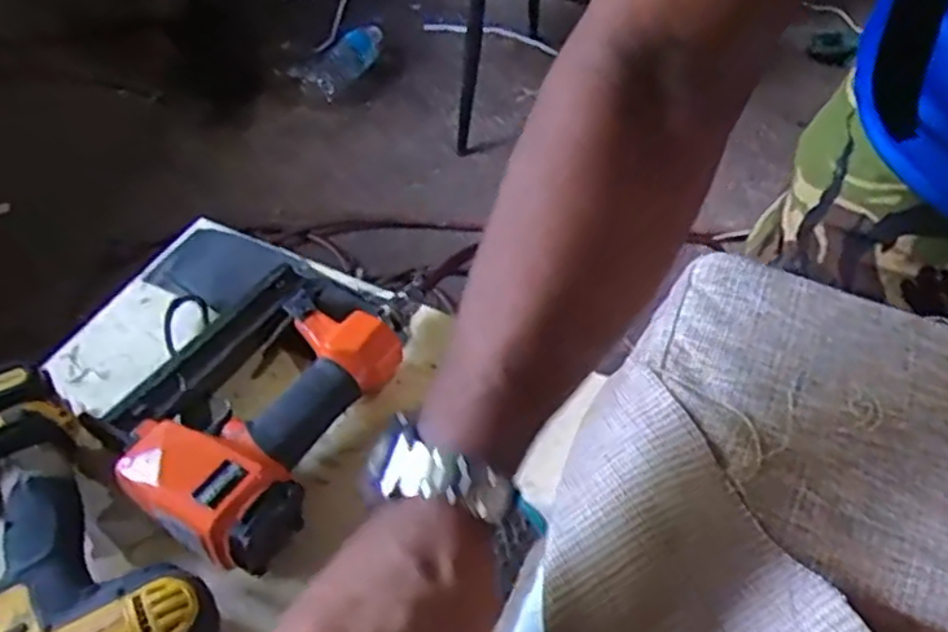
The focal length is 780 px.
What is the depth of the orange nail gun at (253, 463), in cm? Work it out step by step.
Opposite edges: (312, 279), (163, 526)
Actual size: about 20.4 cm
Size in the image = sqrt((312 - 163)^2 + (526 - 279)^2) = 288 px
Distance from the camera = focal length * actual size / size in the image = 780 * 20.4 / 288 = 55.2 cm
